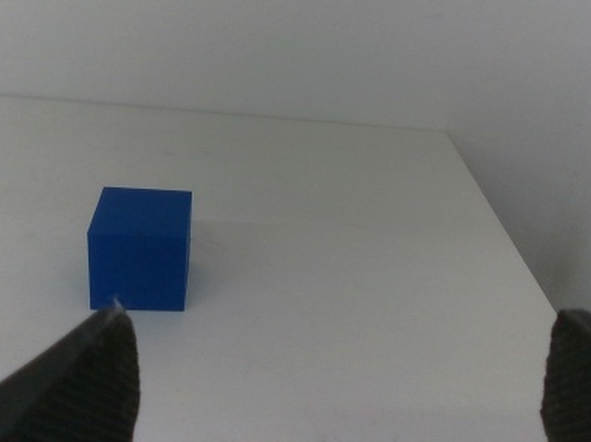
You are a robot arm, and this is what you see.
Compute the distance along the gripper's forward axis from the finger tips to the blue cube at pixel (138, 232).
approx. 22.8 centimetres
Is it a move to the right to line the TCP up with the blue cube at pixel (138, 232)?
no
